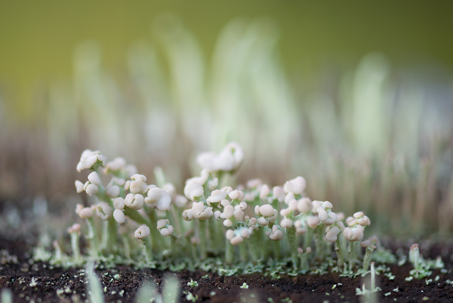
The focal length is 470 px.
The white lichen stem at (202, 239) appears at a camera distance of 0.060 metres.
The real-world distance between the cluster of white caps at (213, 199) and the white lichen stem at (202, 239) is approximately 0.008 metres.
The distance between the lens and the cluster of white caps at (213, 199) is 0.054 metres.
